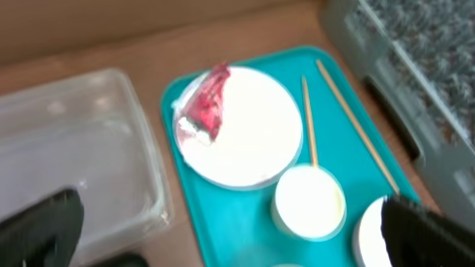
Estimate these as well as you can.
The gripper tips — how far from the teal tray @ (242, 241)? [millimeters]
That's about 343 mm.
